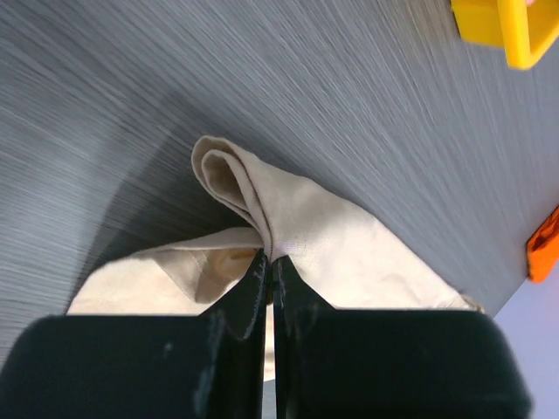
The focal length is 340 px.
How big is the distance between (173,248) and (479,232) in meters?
0.479

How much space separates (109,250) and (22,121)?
0.088 m

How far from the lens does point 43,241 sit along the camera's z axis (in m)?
0.192

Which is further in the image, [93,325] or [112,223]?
[112,223]

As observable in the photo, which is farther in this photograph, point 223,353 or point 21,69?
point 21,69

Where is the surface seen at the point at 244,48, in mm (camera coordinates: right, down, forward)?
(-21, -97, 202)

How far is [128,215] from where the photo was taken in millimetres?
212

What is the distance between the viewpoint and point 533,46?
0.259 meters

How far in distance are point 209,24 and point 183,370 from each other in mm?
196

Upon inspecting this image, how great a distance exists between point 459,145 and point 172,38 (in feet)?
1.062

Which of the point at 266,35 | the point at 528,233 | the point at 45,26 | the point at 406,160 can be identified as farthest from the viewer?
the point at 528,233

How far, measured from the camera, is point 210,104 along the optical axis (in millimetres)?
207

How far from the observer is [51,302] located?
0.694 feet

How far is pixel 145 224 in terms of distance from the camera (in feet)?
0.725

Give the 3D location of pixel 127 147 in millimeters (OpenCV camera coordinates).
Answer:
(-86, -36, 193)

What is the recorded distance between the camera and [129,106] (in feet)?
0.603

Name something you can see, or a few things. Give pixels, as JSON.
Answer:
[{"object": "cloth", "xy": [288, 219]}]

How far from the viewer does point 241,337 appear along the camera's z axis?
0.042 m
